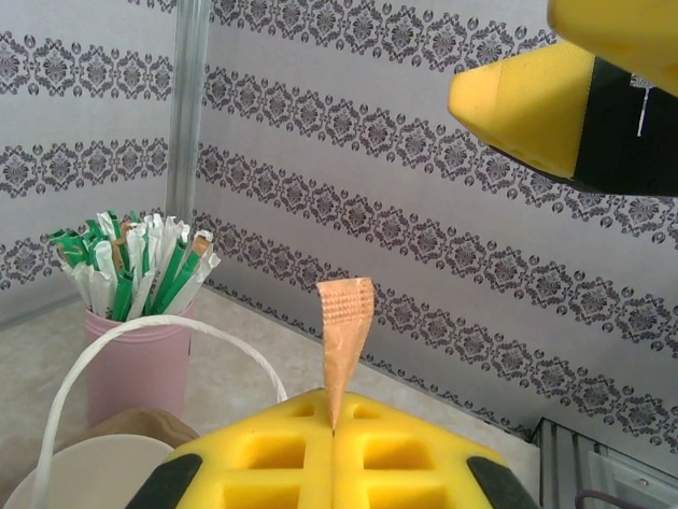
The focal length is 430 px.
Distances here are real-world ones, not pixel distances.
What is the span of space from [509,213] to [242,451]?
0.581 meters

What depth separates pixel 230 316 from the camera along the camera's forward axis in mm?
712

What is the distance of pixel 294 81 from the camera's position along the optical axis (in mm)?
661

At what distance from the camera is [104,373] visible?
42.1cm

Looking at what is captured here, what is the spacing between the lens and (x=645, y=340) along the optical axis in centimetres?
55.8

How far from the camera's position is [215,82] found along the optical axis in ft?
2.368

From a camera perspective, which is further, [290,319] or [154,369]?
[290,319]

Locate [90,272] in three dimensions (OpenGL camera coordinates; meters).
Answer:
(-0.212, -0.016, -0.354)

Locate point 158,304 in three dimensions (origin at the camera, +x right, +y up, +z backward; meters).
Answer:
(-0.180, -0.049, -0.418)

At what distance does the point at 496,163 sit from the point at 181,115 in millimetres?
535

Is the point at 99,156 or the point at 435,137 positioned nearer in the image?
the point at 435,137

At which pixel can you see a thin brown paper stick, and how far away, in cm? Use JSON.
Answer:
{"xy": [344, 319], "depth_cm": 7.5}

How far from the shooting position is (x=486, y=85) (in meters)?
0.173

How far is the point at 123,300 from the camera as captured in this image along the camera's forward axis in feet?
1.247

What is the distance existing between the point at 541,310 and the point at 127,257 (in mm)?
535

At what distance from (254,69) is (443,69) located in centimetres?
30.5

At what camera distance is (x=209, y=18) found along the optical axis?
0.691 m

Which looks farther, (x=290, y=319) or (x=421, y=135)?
(x=290, y=319)
